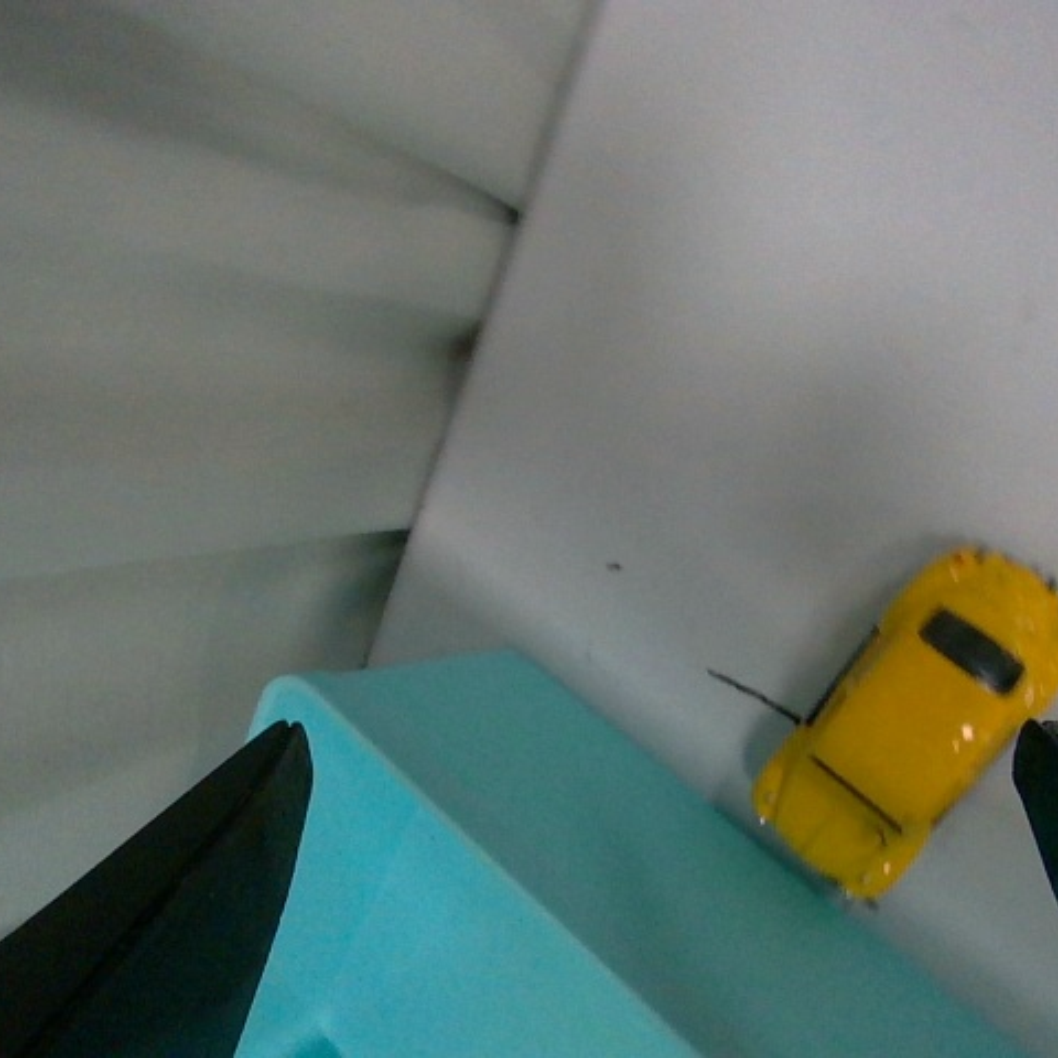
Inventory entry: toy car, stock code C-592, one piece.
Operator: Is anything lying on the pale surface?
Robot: Yes, a toy car is lying on it.
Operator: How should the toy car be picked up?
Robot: Grip it gently across its sides.
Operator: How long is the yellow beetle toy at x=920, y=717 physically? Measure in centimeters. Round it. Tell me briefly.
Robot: Best guess, 10 cm.
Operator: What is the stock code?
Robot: C-592
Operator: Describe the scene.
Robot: A yellow toy car sits on a pale surface beside a turquoise container. Pale, folded material hangs along the left side, and dark gripper fingers show at the lower edges.
